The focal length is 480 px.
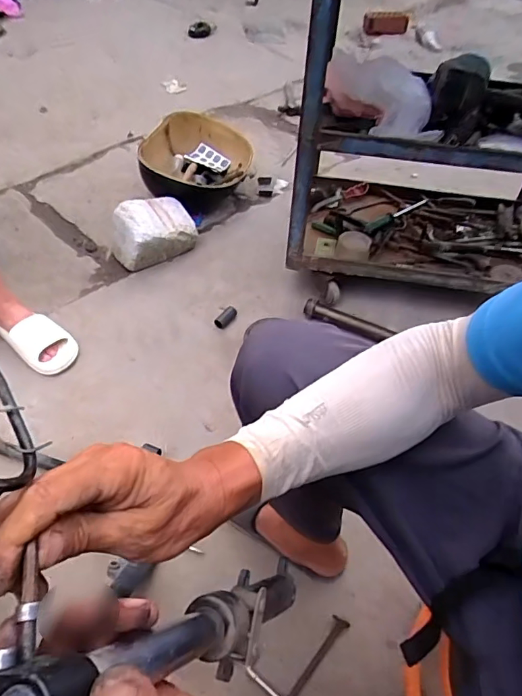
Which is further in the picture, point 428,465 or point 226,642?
point 428,465

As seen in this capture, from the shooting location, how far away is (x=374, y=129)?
2.920ft

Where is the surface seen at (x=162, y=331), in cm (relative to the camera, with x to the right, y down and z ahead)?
(-24.3, -4.1, 117.3)

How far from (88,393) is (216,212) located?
0.721 metres

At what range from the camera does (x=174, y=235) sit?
1303 mm

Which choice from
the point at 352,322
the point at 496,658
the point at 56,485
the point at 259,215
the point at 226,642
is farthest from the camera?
the point at 259,215

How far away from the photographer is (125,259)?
4.319ft

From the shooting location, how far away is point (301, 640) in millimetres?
738

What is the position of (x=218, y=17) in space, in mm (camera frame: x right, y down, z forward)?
(-216, -1662, 2404)

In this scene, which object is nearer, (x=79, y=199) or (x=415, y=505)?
(x=415, y=505)

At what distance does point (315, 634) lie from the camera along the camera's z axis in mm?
744

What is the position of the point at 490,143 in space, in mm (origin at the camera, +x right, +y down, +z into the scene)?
(428, -381, 889)

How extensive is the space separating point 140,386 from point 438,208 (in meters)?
0.909

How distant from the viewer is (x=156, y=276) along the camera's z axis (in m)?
1.291

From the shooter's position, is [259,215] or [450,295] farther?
[259,215]

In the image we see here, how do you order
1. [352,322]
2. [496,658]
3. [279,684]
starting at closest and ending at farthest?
[496,658], [279,684], [352,322]

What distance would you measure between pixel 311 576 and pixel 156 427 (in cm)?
41.4

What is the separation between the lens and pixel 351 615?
2.489ft

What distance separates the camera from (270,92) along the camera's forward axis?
2.086 meters

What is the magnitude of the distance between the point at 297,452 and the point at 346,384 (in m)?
0.071

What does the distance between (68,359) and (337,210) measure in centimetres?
81.3

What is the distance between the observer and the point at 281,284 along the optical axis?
1.264 m

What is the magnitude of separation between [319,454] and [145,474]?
13.9 centimetres
